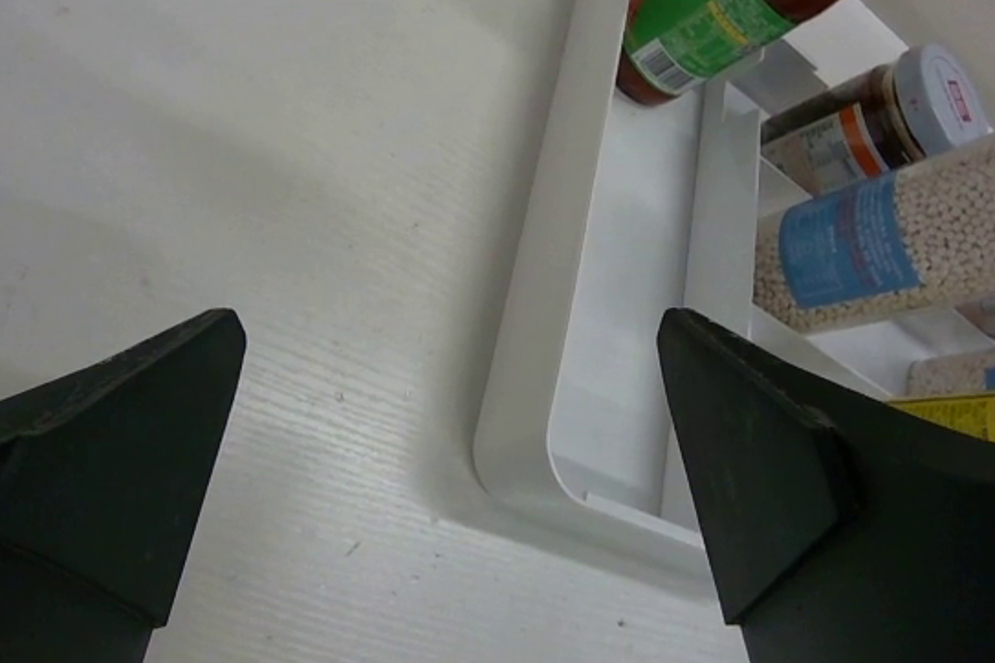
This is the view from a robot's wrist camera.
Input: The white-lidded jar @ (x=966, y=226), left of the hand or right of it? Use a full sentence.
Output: With respect to the fingers, the white-lidded jar @ (x=966, y=226) is located on the right.
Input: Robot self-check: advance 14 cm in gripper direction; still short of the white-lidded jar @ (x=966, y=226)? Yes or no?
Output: no
